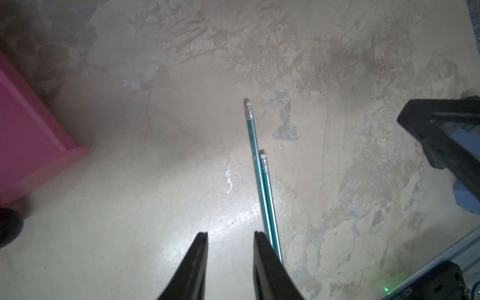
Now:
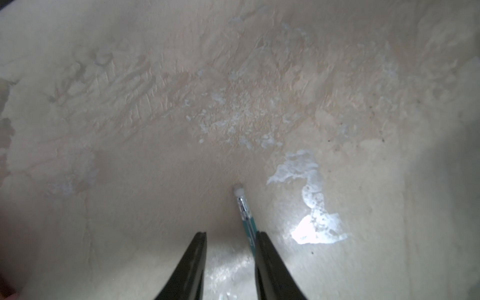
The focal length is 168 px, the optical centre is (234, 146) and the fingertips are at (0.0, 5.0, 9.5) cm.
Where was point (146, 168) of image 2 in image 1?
[193, 82]
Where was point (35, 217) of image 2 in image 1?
[107, 100]
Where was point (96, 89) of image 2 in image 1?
[166, 24]
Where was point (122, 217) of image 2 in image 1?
[173, 110]
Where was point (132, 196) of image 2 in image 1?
[182, 98]
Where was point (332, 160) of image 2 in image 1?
[296, 98]
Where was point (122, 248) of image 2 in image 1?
[170, 130]
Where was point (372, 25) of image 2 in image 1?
[323, 33]
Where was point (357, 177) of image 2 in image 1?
[307, 109]
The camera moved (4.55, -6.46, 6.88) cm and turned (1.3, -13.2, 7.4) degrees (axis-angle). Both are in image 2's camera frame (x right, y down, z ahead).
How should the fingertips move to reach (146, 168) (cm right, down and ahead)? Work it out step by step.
In image 1: (193, 82)
Lens distortion: small
With the camera's turn undone = (193, 82) rotated by (-1.3, 13.2, -7.4) degrees = (225, 91)
Disparity in x = 225 - 146 = 79 px
Pixels from centre = 225 - 234 = -9 px
Depth = (focal length × move right - pixels from centre × move ahead) / disparity = (168 × 4.55 - (-9) × 6.88) / 79 = (764.4 - (-61.92)) / 79 = 826.32 / 79 = 10.5 cm
Right of the camera ≈ -5.5 cm
Down from the camera ≈ 1.2 cm
Offset = (right, down, depth) - fingertips = (-5.5, 1.2, 10.5) - (0.0, 5.0, 9.5) = (-5.5, -3.8, 1.0) cm
Between the fingers? no
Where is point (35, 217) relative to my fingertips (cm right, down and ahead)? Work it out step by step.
In image 1: (107, 100)
Lens distortion: small
With the camera's turn undone = (107, 100) rotated by (-1.3, 13.2, -7.4) degrees = (156, 122)
Disparity in x = 156 - 35 = 121 px
Pixels from centre = 156 - 234 = -78 px
Depth = (focal length × move right - pixels from centre × move ahead) / disparity = (168 × 4.55 - (-78) × 6.88) / 121 = (764.4 - (-536.64)) / 121 = 1301.04 / 121 = 10.8 cm
Right of the camera ≈ -12.8 cm
Down from the camera ≈ 4.2 cm
Offset = (right, down, depth) - fingertips = (-12.8, 4.2, 10.8) - (0.0, 5.0, 9.5) = (-12.8, -0.8, 1.3) cm
Between the fingers? no
